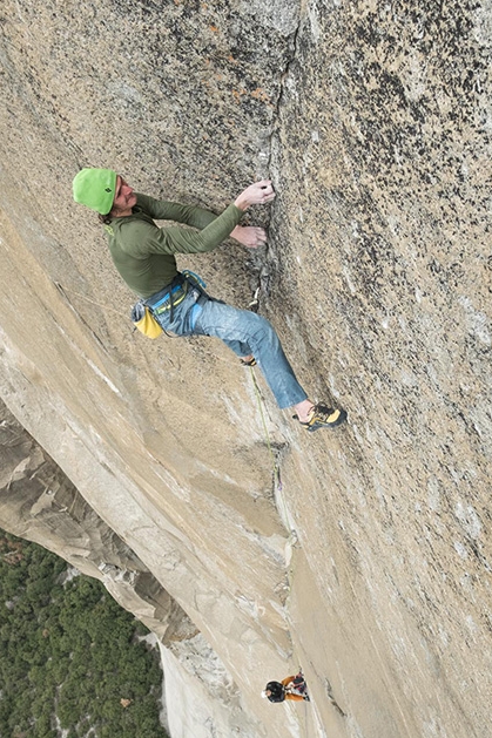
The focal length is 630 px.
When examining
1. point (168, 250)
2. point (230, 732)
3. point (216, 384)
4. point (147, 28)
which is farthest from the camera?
point (230, 732)

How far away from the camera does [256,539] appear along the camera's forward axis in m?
6.25

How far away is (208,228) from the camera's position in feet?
8.75

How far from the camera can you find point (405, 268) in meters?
2.03

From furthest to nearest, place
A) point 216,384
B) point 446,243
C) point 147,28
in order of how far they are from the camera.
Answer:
point 216,384 → point 147,28 → point 446,243

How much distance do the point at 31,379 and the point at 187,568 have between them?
3335 millimetres

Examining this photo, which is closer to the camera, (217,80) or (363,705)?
(217,80)

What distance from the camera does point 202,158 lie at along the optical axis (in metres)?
2.77

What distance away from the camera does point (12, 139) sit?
12.7 ft

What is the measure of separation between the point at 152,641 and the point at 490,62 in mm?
17473

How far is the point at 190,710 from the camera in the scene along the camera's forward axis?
13.5 meters

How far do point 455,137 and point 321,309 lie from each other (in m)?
1.23

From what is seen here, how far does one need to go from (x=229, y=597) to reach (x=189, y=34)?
284 inches

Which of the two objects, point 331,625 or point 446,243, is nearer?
point 446,243

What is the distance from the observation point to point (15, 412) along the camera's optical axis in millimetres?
9044

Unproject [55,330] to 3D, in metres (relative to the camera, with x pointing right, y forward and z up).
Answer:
(-1.74, 5.85, 0.36)

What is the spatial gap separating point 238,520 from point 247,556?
0.77m

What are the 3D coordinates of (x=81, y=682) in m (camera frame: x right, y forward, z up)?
(-4.09, 16.32, -7.81)

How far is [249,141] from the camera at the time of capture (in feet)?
8.43

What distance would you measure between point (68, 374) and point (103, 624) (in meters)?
12.5

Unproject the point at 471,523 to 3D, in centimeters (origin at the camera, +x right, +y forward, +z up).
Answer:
(80, 224, -55)

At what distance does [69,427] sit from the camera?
8317 millimetres
